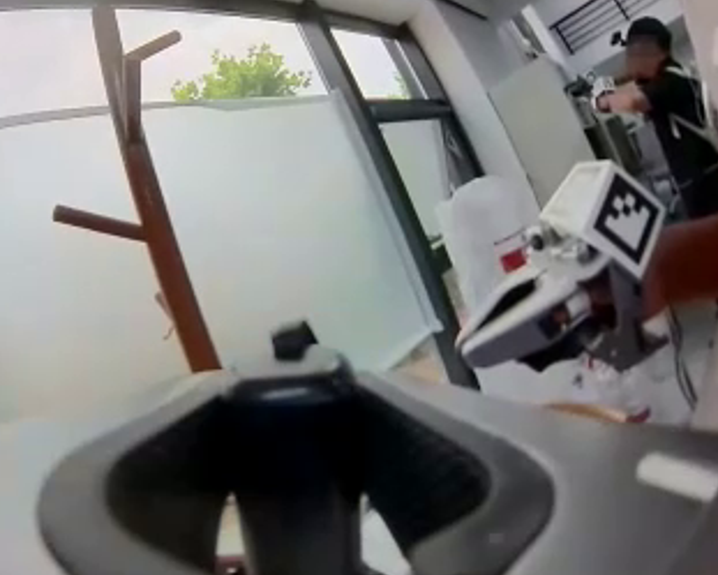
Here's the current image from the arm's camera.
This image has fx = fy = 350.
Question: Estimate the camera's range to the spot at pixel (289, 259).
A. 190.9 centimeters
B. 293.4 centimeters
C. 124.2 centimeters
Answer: C

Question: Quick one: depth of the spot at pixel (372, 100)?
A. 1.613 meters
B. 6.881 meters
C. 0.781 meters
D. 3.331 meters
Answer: A

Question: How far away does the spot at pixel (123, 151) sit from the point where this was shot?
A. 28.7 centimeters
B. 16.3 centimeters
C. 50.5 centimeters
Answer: A

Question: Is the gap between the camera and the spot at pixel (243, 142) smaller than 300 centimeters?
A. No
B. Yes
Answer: B

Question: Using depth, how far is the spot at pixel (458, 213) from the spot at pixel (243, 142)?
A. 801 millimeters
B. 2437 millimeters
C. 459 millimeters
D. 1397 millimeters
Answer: A

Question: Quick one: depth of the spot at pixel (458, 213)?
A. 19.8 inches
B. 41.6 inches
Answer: B

